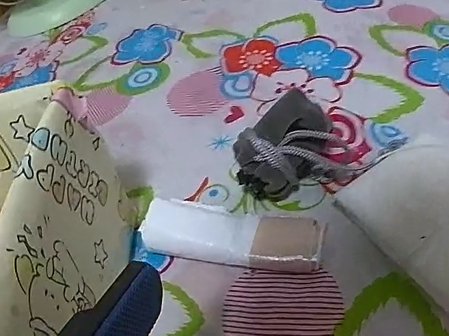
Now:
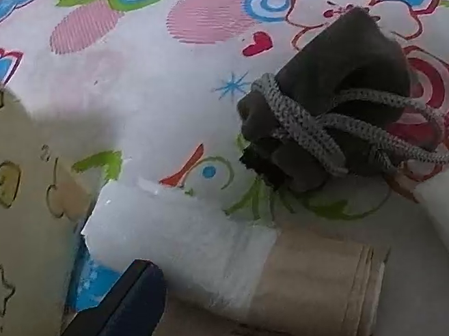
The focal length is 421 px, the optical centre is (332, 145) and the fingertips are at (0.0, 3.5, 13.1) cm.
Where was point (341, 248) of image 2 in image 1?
[297, 222]
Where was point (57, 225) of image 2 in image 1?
[123, 226]
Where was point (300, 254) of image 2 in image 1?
[274, 227]
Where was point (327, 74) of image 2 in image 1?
[280, 125]
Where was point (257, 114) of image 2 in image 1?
[244, 150]
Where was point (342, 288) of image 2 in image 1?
[300, 241]
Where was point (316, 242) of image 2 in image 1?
[282, 220]
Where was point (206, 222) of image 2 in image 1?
[216, 219]
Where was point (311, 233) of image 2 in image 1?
[279, 217]
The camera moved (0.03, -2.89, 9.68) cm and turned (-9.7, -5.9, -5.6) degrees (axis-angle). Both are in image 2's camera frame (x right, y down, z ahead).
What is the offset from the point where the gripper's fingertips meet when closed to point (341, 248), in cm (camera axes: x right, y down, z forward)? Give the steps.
In image 1: (297, 222)
Lens distortion: small
Corrected for the turn = (297, 222) rotated by (9.7, 5.9, 5.6) degrees = (337, 148)
Shift in y = 148 - 248 = -100 px
Pixels from centre = 148 - 145 = 3 px
Depth = (focal length * move down - pixels from centre * move ahead) / shift = (421 * (-2.89) - 3 * 9.68) / (-100) = (-1216.69 - 29.04) / (-100) = -1245.73 / (-100) = 12.5 cm
Right of the camera = (x - centre x) * depth / focal length = (341 - 332) * 12.5 / 421 = 0.3 cm
Down from the camera = (y - centre y) * depth / focal length = (248 - 145) * 12.5 / 421 = 3.1 cm
Offset = (right, down, depth) - fingertips = (0.3, 3.1, 12.5) - (0.0, 3.5, 13.1) = (0.3, -0.4, -0.6) cm
If I closed now, would that point be between the fingertips? yes
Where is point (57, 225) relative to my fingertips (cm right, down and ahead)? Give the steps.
In image 1: (123, 226)
Lens distortion: too large to triangulate
Depth ≈ 11.6 cm
Right of the camera ≈ -9.1 cm
Down from the camera ≈ 2.7 cm
Offset = (right, down, depth) - fingertips = (-9.1, 2.7, 11.6) - (0.0, 3.5, 13.1) = (-9.1, -0.8, -1.5) cm
If I closed now, would that point be between the fingertips? no
